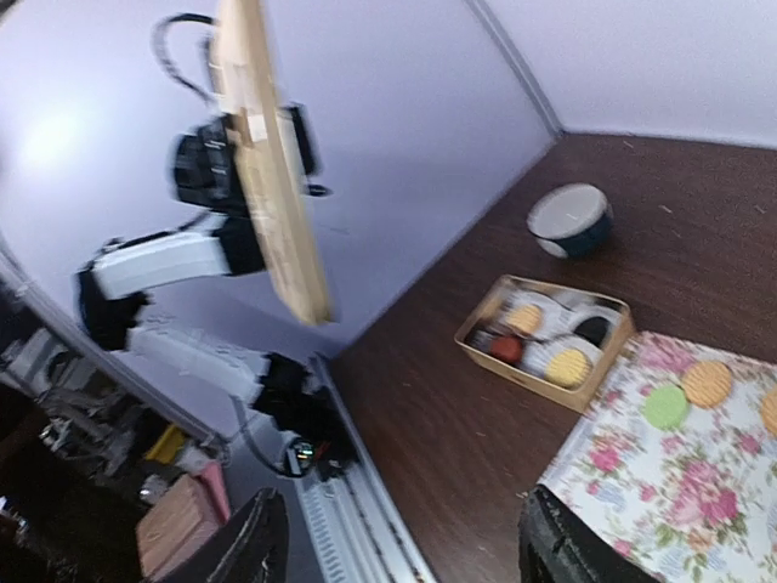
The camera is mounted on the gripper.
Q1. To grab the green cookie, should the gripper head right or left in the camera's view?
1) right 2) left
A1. 1)

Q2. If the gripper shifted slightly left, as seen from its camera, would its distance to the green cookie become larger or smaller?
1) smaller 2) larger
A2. 2)

